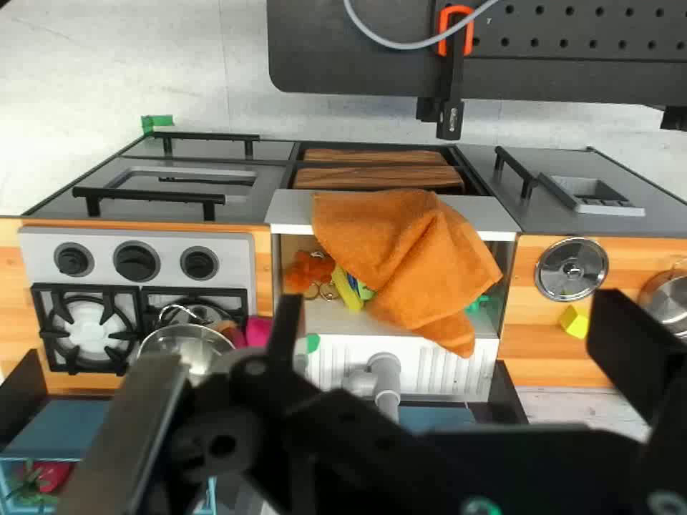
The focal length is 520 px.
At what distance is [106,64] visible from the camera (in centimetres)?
117.8

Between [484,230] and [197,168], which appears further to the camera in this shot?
[197,168]

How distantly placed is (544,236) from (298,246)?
0.362 m

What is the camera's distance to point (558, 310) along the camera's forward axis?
0.749 meters

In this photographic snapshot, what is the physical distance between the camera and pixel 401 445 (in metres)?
0.080

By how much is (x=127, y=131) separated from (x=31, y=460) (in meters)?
0.769

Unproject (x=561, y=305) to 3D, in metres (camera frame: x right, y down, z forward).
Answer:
(0.315, 0.070, 0.746)

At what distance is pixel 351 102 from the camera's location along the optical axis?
1.197 metres

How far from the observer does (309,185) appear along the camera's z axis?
95.0 cm

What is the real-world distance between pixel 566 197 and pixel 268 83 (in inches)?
27.28

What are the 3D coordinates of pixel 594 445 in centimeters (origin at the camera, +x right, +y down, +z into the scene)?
(4.2, 3.1, 8.6)

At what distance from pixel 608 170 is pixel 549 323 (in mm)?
514

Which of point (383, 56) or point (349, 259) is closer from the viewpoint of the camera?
point (383, 56)

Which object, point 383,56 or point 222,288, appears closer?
point 383,56

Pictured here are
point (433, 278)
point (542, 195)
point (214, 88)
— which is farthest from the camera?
point (214, 88)

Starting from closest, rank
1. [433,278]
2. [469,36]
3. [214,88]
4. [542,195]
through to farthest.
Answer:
[469,36], [433,278], [542,195], [214,88]

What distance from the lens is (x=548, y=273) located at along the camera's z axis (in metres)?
0.723

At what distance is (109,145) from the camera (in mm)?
1254

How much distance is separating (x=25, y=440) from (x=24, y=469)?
0.131 feet

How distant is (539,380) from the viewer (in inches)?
31.52

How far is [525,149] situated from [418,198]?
2.147ft

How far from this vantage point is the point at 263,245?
2.357 feet

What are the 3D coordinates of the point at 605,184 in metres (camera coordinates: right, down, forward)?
(0.494, -0.137, 0.972)
